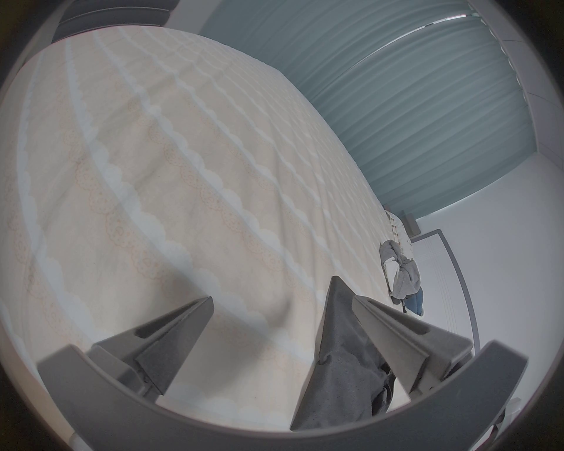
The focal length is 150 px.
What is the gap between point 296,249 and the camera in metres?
0.192

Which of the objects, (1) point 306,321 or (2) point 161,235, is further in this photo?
(1) point 306,321

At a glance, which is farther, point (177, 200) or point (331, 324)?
point (331, 324)

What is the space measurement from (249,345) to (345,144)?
1609mm

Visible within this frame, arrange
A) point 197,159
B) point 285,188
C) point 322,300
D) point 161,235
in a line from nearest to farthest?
point 161,235 → point 197,159 → point 322,300 → point 285,188

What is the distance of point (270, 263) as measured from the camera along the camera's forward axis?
0.155 metres

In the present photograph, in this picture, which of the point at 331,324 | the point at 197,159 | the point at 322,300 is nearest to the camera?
the point at 197,159

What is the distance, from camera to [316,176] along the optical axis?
0.331 m

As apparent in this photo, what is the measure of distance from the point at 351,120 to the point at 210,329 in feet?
5.301

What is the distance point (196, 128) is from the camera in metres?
0.149

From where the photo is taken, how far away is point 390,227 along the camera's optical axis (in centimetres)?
109.8

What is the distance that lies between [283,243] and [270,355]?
0.117 meters

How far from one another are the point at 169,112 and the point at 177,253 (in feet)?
0.543

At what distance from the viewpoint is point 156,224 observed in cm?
9.4

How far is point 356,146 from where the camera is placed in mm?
1262

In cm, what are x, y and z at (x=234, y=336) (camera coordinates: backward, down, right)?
(-10.0, 8.6, -3.6)

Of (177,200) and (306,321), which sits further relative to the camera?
(306,321)

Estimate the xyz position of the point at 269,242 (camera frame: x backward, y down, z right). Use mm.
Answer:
(-165, 18, -13)

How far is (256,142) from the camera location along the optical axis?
0.222m

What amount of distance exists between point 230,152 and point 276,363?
9.22 inches

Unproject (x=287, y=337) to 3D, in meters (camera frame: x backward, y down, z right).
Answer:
(-0.130, 0.110, 0.006)

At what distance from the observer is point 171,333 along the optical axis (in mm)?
46

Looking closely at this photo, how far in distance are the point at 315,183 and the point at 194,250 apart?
0.877ft
